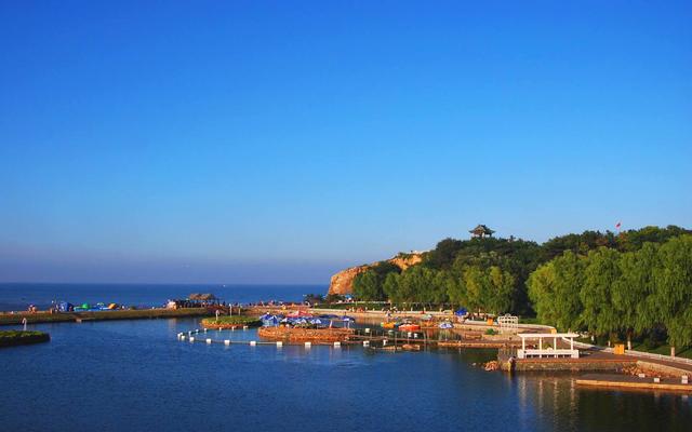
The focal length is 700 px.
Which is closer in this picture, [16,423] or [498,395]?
[16,423]

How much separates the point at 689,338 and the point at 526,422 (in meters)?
20.5

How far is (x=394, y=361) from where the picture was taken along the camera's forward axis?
7169cm

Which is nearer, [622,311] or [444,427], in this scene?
[444,427]

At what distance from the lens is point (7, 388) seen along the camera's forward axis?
55281 mm

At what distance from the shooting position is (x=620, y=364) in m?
60.1

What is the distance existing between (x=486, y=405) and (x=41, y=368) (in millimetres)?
41966

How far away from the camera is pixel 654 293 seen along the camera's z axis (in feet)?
197

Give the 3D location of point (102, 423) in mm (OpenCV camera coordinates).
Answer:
(-15352, 13106, 43938)

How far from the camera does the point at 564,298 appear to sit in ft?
230

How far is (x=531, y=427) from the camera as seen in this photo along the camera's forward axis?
43.2 metres

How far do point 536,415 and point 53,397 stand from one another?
114 feet

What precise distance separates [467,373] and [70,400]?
33.3 metres

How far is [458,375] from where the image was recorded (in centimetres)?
6181

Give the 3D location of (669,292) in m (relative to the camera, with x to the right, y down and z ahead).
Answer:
(27.02, 6.36, 58.22)

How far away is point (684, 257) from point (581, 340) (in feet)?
61.6

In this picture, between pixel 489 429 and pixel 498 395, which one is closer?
pixel 489 429

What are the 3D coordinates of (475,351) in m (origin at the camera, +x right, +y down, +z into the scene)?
(14.52, 15.25, 78.44)

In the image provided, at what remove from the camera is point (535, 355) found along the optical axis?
6575cm

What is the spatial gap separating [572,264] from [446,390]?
2639cm

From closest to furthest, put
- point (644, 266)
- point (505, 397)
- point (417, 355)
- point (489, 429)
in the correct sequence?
point (489, 429)
point (505, 397)
point (644, 266)
point (417, 355)

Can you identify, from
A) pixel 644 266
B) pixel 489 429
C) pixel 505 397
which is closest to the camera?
pixel 489 429

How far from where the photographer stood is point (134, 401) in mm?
51000
